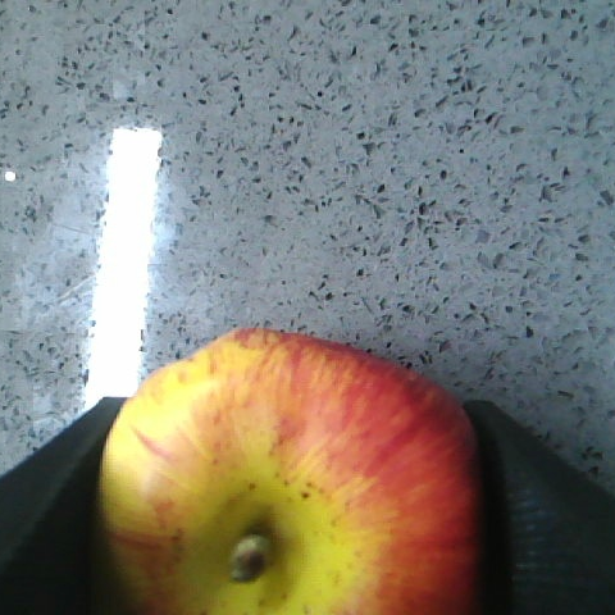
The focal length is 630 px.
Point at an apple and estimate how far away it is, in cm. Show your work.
Pixel: (288, 473)
Endpoints: (100, 471), (478, 471)
Apparent span = 478 - 100 = 378 px
Physical span ≈ 5.7 cm
Depth = focal length · physical span / apparent span = 630 · 5.7 / 378 = 9.5 cm
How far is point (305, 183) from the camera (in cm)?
16.2
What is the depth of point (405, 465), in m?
0.091
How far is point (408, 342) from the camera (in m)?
0.154
